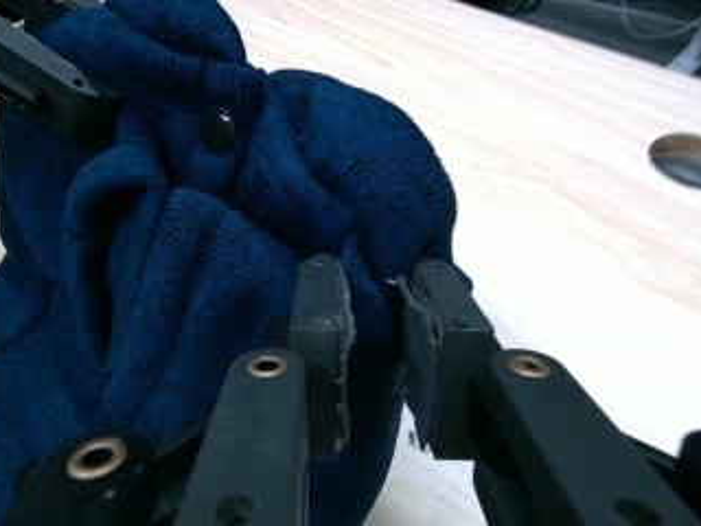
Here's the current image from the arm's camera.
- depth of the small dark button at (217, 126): 13cm
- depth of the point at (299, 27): 41cm
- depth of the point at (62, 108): 13cm
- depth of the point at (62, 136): 15cm
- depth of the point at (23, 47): 12cm
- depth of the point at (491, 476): 7cm
